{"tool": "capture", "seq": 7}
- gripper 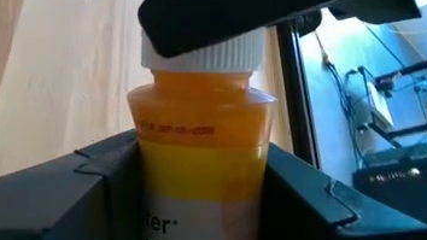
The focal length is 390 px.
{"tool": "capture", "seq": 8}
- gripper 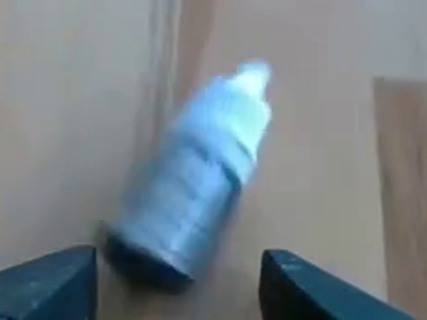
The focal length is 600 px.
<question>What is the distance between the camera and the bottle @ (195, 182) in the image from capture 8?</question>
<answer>about 10.9cm</answer>
